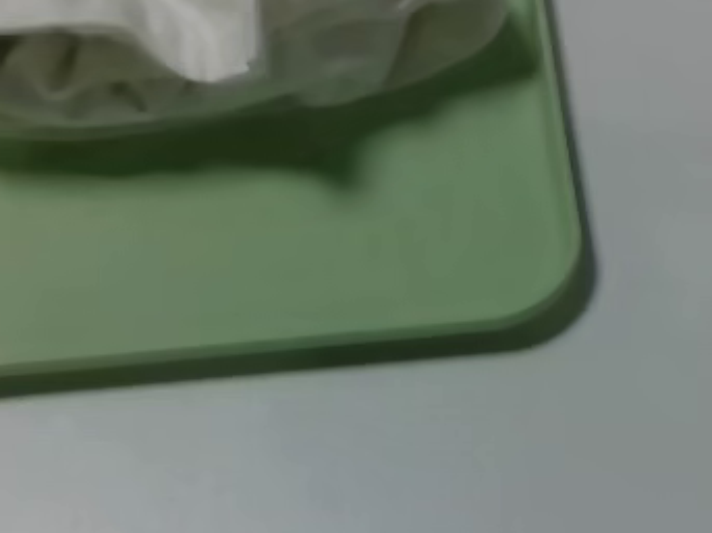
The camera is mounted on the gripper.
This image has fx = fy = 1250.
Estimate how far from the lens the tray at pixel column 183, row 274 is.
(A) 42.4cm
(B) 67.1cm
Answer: (A) 42.4cm
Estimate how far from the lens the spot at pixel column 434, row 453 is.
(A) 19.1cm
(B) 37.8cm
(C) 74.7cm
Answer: (B) 37.8cm
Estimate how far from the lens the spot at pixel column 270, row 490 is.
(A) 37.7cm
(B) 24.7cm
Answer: (A) 37.7cm
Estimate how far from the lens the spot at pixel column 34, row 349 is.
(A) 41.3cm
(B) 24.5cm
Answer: (A) 41.3cm
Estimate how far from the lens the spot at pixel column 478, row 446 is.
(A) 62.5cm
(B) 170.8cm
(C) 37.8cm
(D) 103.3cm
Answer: (C) 37.8cm
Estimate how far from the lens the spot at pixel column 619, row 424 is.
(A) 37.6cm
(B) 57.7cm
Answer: (A) 37.6cm
